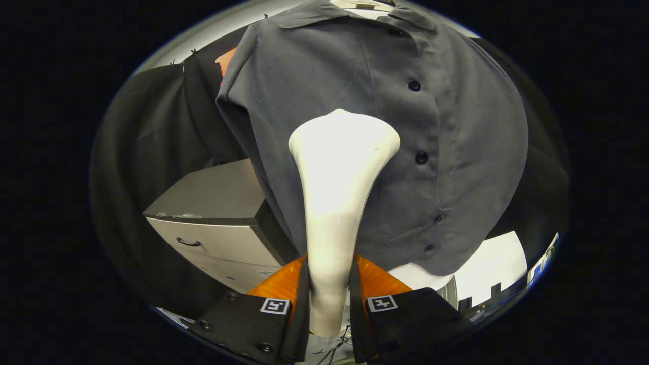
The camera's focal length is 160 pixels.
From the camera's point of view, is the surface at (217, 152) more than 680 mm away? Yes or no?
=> yes
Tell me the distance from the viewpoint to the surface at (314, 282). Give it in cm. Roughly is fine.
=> It's 10 cm away.
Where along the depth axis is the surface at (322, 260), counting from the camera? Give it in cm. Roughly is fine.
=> It's about 10 cm away.
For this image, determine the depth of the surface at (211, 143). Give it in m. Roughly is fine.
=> It's 0.81 m away.
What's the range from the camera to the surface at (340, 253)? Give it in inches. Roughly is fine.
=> I'd say 4 in.
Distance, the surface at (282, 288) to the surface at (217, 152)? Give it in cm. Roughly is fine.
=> roughly 111 cm
